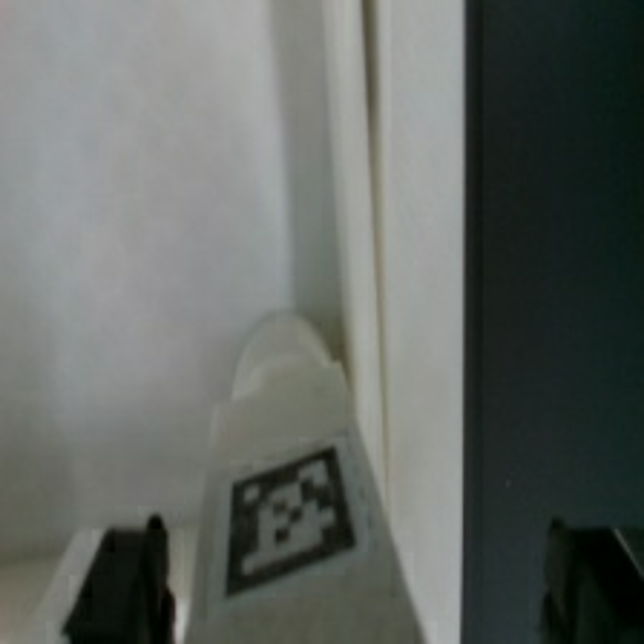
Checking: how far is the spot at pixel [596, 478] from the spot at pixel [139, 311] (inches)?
Roughly 6.1 inches in a straight line.

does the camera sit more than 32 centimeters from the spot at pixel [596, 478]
no

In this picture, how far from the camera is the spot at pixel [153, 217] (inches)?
Maybe 5.1 inches.

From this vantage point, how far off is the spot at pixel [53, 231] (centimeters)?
Estimated at 12.8 centimeters.

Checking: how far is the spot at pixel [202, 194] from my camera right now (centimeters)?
I'd estimate 13.0 centimeters.

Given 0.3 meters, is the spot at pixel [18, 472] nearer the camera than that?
yes

